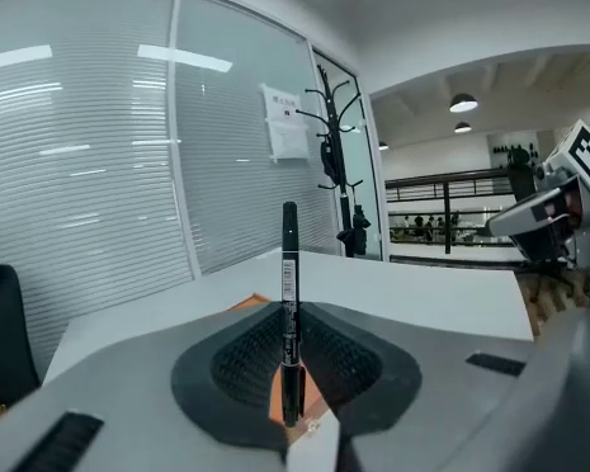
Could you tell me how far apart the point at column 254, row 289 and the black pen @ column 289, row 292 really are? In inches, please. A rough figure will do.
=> 22
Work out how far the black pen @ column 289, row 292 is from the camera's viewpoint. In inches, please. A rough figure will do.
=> 5
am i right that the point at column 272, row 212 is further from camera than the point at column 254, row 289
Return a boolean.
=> true
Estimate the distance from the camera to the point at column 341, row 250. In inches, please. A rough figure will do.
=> 63
